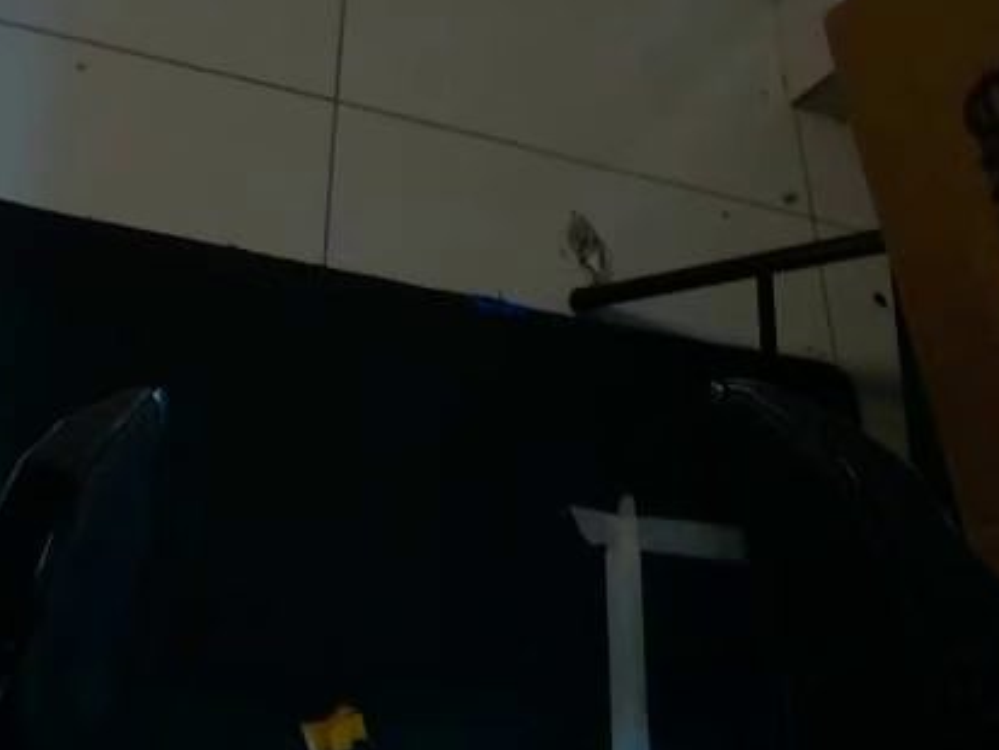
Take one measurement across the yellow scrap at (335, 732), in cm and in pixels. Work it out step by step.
True size ≈ 4.6 cm
Edges: (306, 746), (363, 720)
Size in pixels = √((363 − 306)² + (746 − 720)²) = 63 px
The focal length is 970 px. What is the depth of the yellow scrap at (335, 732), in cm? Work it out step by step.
Distance = focal length × true size ÷ size in pixels = 970 × 4.6 ÷ 63 = 70.8 cm
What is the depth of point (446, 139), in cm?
97.5
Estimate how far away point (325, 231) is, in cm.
90.2
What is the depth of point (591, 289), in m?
0.931
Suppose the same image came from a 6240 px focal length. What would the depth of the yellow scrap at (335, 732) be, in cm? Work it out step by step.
Distance = focal length × true size ÷ size in pixels = 6240 × 4.6 ÷ 63 = 455.6 cm
